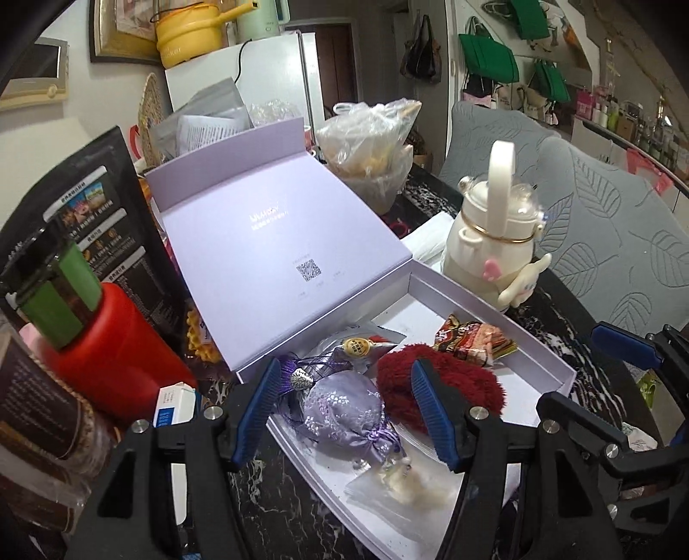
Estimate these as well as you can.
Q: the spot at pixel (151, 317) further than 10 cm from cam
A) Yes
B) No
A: A
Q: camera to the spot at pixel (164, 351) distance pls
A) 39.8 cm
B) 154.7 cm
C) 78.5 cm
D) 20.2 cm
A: D
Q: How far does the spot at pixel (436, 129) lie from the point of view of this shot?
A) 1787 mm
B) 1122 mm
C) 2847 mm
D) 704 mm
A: A
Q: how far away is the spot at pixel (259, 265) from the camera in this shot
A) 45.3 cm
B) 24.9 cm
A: B
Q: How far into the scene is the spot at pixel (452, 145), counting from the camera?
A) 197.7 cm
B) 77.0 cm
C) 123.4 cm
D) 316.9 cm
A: B
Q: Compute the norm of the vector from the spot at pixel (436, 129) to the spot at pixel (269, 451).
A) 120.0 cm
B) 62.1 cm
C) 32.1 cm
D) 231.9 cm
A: D
